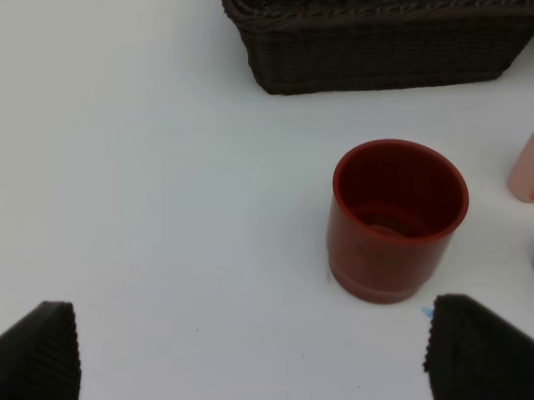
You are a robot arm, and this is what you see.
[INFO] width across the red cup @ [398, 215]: 7.9 cm
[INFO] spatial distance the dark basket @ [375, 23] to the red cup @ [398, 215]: 16.2 cm
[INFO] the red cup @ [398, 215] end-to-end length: 11.6 cm
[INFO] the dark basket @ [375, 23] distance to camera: 47.9 cm
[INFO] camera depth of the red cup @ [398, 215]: 44.2 cm
